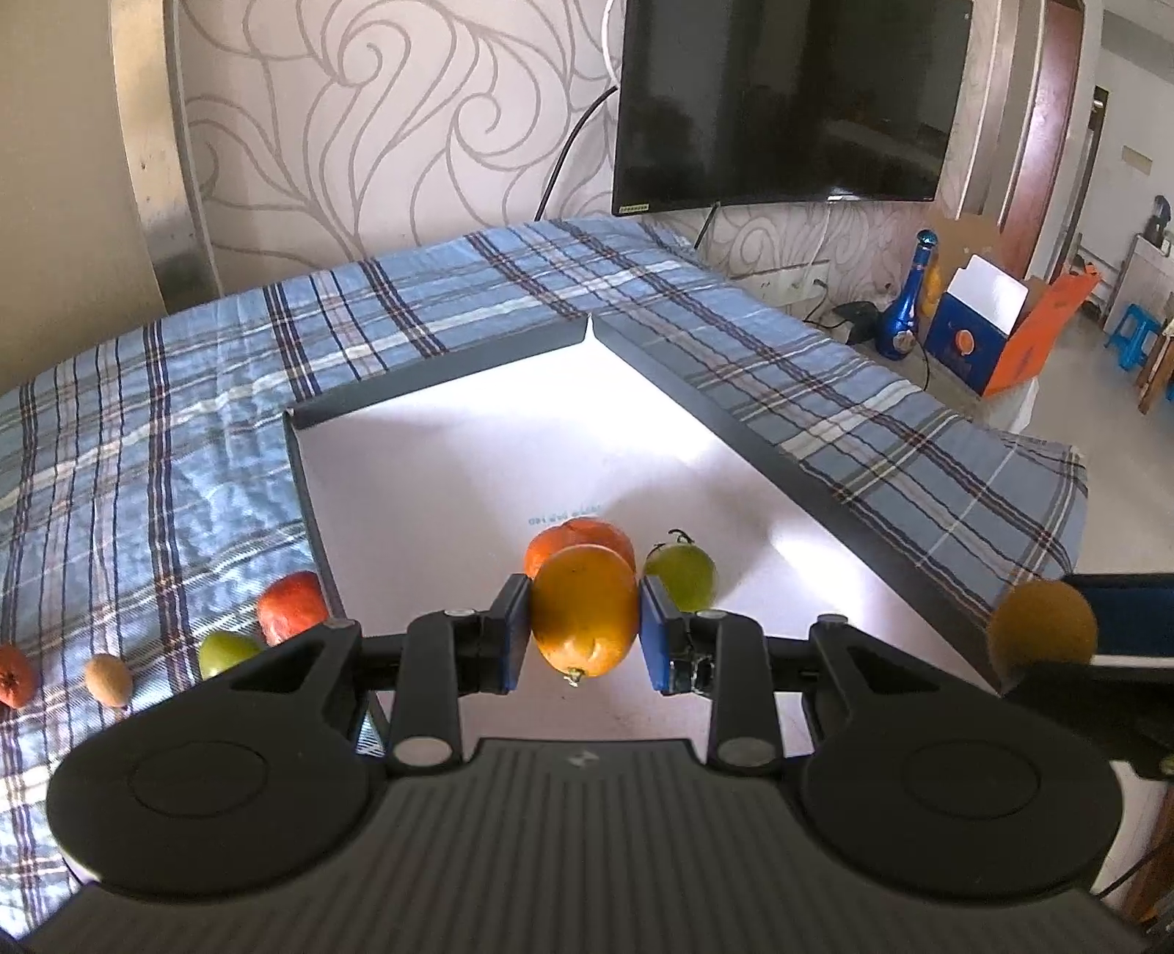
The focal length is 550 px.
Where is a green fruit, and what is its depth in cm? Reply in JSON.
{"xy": [680, 573], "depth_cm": 18.6}
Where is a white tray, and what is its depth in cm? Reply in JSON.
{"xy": [439, 470], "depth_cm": 25.7}
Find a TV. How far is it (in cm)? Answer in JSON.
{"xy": [785, 102], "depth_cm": 61.8}
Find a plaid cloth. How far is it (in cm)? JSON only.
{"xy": [183, 382], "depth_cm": 30.9}
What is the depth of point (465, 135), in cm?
52.2
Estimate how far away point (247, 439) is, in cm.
27.3
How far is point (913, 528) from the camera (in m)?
0.235
